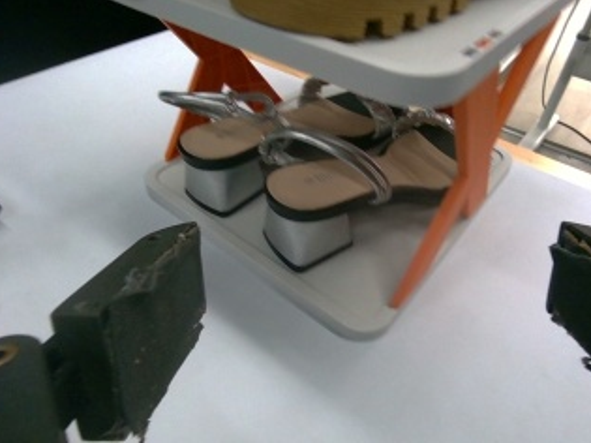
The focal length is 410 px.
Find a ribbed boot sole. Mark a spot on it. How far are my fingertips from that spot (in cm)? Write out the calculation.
Where the fingertips would meet: at (372, 241), depth ≈ 11.2 cm
Ribbed boot sole: at (351, 15), depth ≈ 15.3 cm
Ahead = object depth - fingertip depth = 15.3 - 11.2 = 4.1 cm
Right of the fingertips ≈ -0.5 cm
Down from the fingertips ≈ -8.2 cm
Straight-line distance = sqrt(ahead^2 + right^2 + down^2) = sqrt(4.1^2 + (-0.5)^2 + (-8.2)^2) = 9.2 cm
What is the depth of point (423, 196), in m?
0.32
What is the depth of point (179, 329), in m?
0.08
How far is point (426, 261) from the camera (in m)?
0.26
